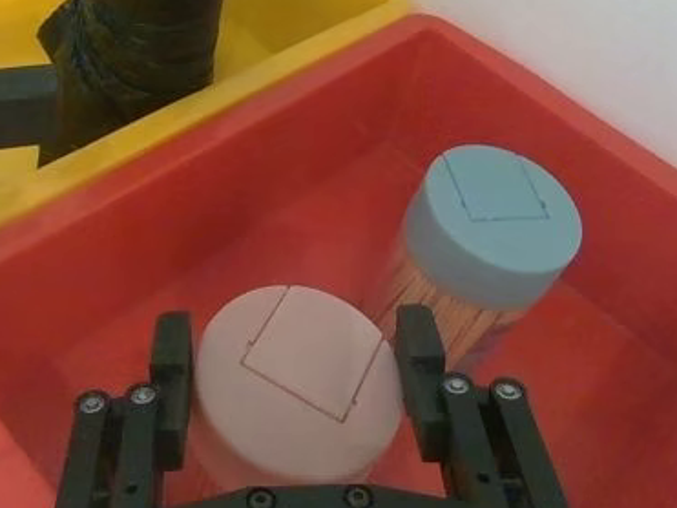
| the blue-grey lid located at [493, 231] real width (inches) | 2 |
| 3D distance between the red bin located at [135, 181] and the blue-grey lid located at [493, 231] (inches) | 4 |
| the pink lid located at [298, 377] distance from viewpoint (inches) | 6 |
